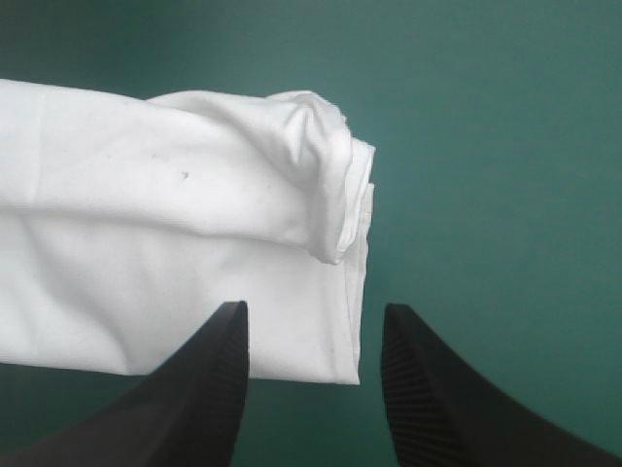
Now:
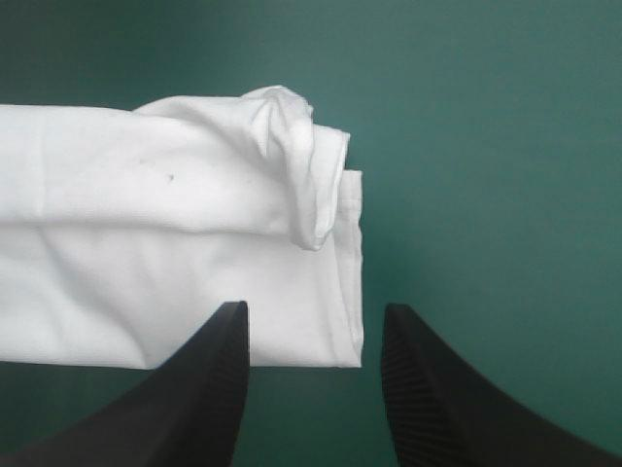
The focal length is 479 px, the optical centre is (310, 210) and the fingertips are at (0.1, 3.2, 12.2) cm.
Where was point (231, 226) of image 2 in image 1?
[246, 231]
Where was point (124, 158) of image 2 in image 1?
[135, 149]
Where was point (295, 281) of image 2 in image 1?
[300, 293]
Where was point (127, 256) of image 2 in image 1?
[124, 254]
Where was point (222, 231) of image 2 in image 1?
[233, 235]
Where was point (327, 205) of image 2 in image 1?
[349, 218]
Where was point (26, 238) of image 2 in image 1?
[7, 226]
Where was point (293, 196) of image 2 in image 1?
[323, 207]
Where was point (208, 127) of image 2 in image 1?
[232, 127]
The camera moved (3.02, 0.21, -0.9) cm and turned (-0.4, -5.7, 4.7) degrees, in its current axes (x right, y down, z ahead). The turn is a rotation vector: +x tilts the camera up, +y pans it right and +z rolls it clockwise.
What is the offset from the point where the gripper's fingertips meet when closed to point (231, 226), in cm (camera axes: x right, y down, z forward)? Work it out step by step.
Same point in image 1: (246, 231)
Lens distortion: small
Without the rotation = (246, 231) rotated by (0.4, 5.7, -4.7) degrees = (296, 231)
Shift in x = 296 - 231 = 65 px
Pixels from centre = 296 - 310 = -14 px
Depth = (focal length * move right - pixels from centre * move ahead) / shift = (479 * 3.02 - (-14) * (-0.9)) / 65 = (1446.58 - 12.6) / 65 = 1433.98 / 65 = 22.1 cm
Right of the camera = (x - centre x) * depth / focal length = (231 - 310) * 22.1 / 479 = -3.6 cm
Down from the camera = (y - centre y) * depth / focal length = (226 - 210) * 22.1 / 479 = 0.7 cm
Offset = (right, down, depth) - fingertips = (-3.6, 0.7, 22.1) - (0.1, 3.2, 12.2) = (-3.7, -2.5, 9.9) cm
Between the fingers? no
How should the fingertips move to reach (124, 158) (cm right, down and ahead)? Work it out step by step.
Same point in image 1: (135, 149)
Lens distortion: small
Without the rotation = (135, 149) rotated by (0.4, 5.7, -4.7) degrees = (183, 160)
Shift in x = 183 - 124 = 59 px
Pixels from centre = 183 - 310 = -127 px
Depth = (focal length * move right - pixels from centre * move ahead) / shift = (479 * 3.02 - (-127) * (-0.9)) / 59 = (1446.58 - 114.3) / 59 = 1332.28 / 59 = 22.6 cm
Right of the camera = (x - centre x) * depth / focal length = (124 - 310) * 22.6 / 479 = -8.8 cm
Down from the camera = (y - centre y) * depth / focal length = (158 - 210) * 22.6 / 479 = -2.5 cm
Offset = (right, down, depth) - fingertips = (-8.8, -2.5, 22.6) - (0.1, 3.2, 12.2) = (-8.9, -5.7, 10.4) cm
Between the fingers? no
